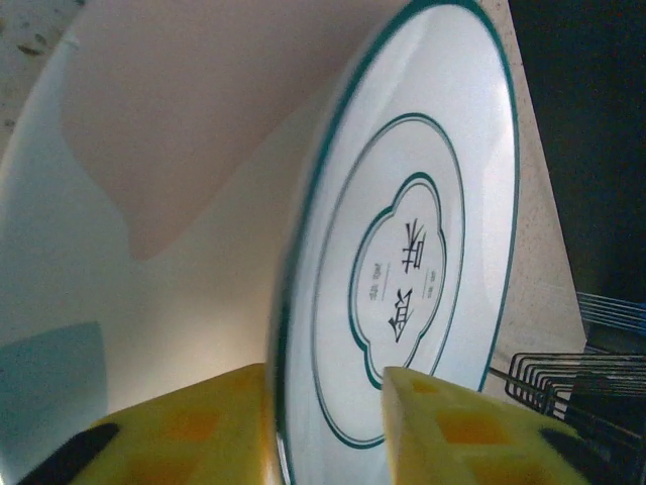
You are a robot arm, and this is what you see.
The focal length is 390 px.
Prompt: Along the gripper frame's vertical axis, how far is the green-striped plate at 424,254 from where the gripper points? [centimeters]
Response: Down by 2.3 cm.

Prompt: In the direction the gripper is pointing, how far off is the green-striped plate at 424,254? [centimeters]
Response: 10.9 cm.

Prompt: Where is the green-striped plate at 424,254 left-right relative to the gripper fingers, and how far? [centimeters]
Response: Right by 4.8 cm.

